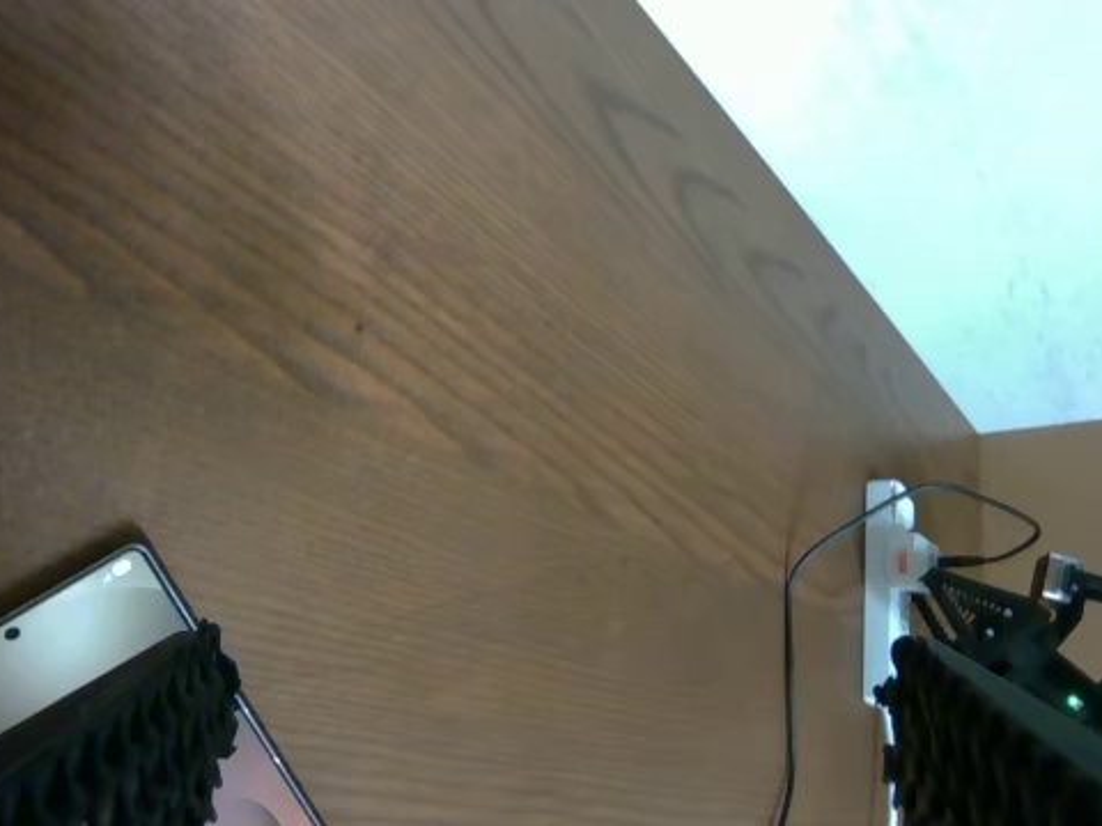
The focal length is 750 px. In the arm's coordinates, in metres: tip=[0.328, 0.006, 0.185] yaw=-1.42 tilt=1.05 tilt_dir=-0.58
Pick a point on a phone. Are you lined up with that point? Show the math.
Phone: at (115, 609)
Going straight down, the gripper lands at: (70, 628)
Error right in the picture ≈ 0.011 m
Error up in the picture ≈ 0.005 m
Picture right, in the arm's axes = (cos(yaw), sin(yaw)) = (cos(-1.42), sin(-1.42)) = (0.150, -0.989)
Picture up, in the arm's axes = (-sin(yaw), cos(yaw)) = (0.989, 0.150)
Move = error right · picture right + error up · picture up = 0.011 · (0.150, -0.989) + 0.005 · (0.989, 0.150) = (0.007, -0.010) m
Goal = tip + move = (0.328, 0.006) + (0.007, -0.010) = (0.335, -0.004) m
Distance to move = √(0.007² + (-0.010)²) = 0.012 m
Lined up (within 0.02 m)? 0.012 < 0.02, so yes
